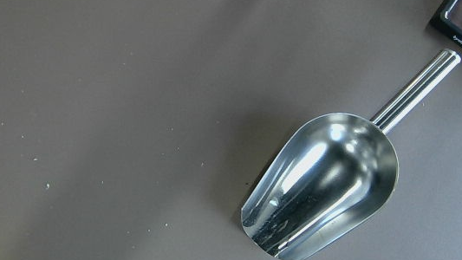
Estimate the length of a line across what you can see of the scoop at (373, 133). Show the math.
True span ≈ 23.9 cm
Opposite edges: (260, 247), (455, 52)
Apparent span = √((455 − 260)² + (247 − 52)²) = 276 px
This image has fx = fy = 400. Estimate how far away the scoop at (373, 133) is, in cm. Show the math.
Distance from the camera = focal length × true span ÷ apparent span = 400 × 23.9 ÷ 276 = 34.6 cm
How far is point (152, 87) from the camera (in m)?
0.38
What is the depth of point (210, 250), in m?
0.37
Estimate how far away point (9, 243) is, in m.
0.36
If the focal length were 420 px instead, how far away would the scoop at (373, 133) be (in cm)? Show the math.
Distance from the camera = focal length × true span ÷ apparent span = 420 × 23.9 ÷ 276 = 36.4 cm
